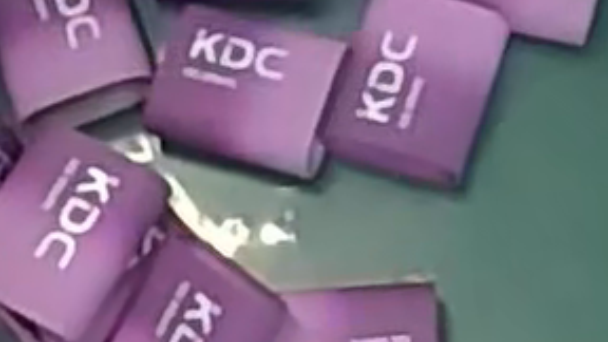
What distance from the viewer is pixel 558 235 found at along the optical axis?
346mm

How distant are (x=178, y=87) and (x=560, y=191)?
9.5cm

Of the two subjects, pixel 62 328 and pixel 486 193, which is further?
pixel 486 193

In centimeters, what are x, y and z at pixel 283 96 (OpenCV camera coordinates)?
(-0.5, -1.8, 34.2)

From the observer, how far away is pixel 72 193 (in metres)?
0.32

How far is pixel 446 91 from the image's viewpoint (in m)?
0.34

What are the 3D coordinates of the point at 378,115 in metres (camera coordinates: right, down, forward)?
(0.017, -0.013, 0.336)

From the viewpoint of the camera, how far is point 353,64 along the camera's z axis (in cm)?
34.2

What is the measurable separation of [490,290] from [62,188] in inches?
4.06

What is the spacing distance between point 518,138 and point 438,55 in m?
0.03

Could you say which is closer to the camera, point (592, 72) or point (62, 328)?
point (62, 328)

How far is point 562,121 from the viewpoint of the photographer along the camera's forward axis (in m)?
0.35

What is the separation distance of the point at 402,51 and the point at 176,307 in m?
0.08

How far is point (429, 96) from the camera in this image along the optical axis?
336 mm

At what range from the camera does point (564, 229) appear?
1.135 feet

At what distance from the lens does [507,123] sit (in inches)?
13.84

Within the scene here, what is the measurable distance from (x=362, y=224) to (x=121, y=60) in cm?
7.0

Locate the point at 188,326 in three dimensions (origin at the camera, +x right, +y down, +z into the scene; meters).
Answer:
(-0.024, 0.033, 0.311)

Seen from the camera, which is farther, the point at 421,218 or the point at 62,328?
the point at 421,218

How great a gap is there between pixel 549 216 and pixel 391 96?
0.162 ft

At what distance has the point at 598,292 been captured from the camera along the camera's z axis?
341 mm
